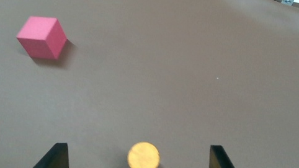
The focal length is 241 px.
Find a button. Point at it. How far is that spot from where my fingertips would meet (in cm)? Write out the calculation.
Where the fingertips would meet: at (139, 158), depth ≈ 16.4 cm
Button: at (143, 160), depth ≈ 28.7 cm
Ahead = object depth - fingertip depth = 28.7 - 16.4 = 12.3 cm
Right of the fingertips ≈ -0.3 cm
Down from the fingertips ≈ 4.8 cm
Distance = √(ahead² + right² + down²) = √(12.3² + (-0.3)² + 4.8²) = 13.2 cm
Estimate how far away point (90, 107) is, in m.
0.417
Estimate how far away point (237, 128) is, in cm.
38.3
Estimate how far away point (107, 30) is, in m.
0.527
